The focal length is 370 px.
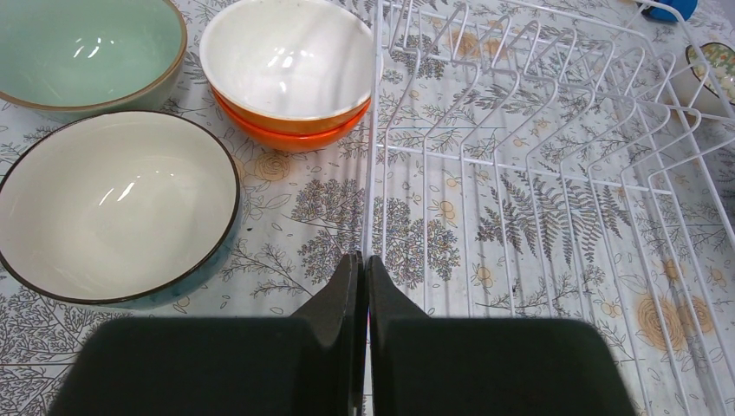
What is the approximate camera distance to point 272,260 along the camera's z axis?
25.7 cm

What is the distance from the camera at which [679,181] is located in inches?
14.65

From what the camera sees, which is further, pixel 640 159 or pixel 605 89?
pixel 605 89

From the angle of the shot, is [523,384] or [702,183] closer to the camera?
[523,384]

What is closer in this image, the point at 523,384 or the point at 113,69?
the point at 523,384

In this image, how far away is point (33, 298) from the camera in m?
0.219

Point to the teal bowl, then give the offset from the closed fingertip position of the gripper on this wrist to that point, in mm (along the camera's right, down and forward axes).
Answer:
(113,204), offset (-171, -24, 100)

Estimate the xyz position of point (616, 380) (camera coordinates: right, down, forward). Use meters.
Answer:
(0.021, 0.014, 0.031)

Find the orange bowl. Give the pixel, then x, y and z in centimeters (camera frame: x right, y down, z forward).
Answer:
(290, 64), at (-6.0, -11.3, 28.4)

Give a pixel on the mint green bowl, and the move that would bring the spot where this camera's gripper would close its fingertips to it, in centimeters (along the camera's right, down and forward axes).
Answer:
(82, 48), offset (-20.1, -13.5, 11.2)

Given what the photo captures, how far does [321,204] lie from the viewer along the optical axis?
11.12 inches

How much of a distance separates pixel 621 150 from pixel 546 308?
0.665 ft

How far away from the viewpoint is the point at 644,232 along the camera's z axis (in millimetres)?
334

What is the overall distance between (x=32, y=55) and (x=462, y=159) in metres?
0.321

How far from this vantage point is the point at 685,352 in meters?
0.291

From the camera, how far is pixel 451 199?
308mm

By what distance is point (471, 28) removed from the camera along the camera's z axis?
0.410 meters

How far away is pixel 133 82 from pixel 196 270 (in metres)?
0.184

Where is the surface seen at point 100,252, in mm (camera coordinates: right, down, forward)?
(-172, 26, 236)

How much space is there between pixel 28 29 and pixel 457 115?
32.5 centimetres
